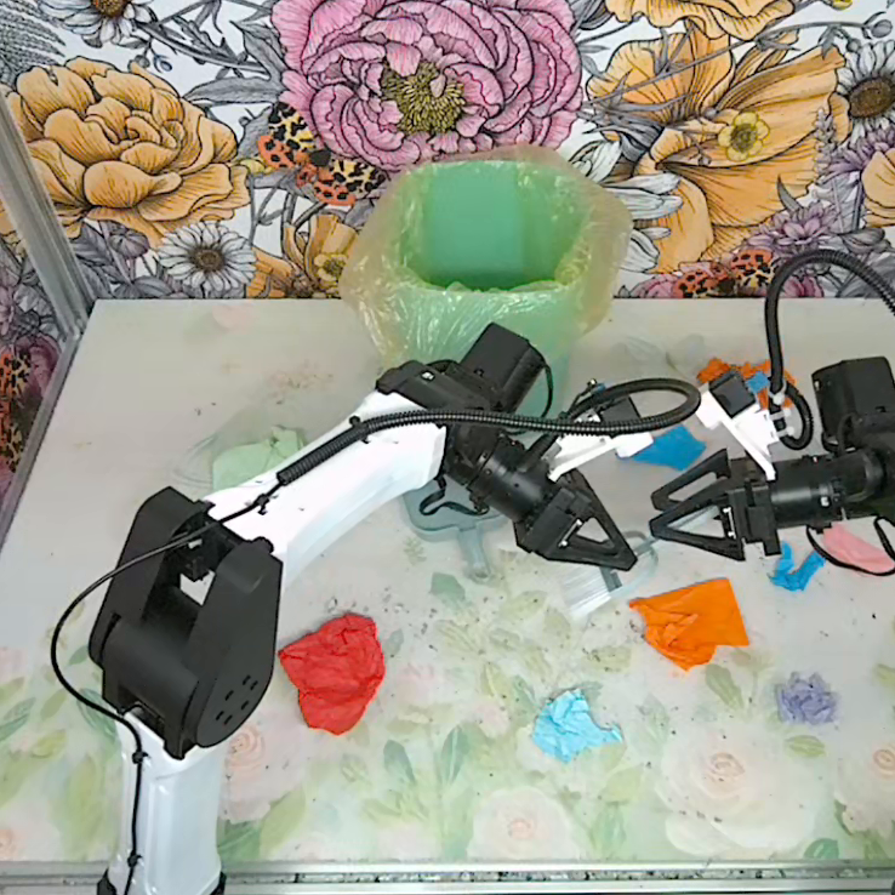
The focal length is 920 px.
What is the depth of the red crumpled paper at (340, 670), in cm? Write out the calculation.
Actual span ≈ 9.7 cm
Endpoints: (320, 624), (359, 717)
Apparent span = √((359 − 320)² + (717 − 624)²) = 101 px
Depth = focal length × actual span / apparent span = 920 × 9.7 / 101 = 88.4 cm
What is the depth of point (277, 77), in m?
1.010
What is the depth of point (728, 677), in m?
0.912
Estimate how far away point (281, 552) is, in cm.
52.4
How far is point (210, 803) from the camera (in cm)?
61.2
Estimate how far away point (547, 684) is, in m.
0.905
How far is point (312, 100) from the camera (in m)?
1.031
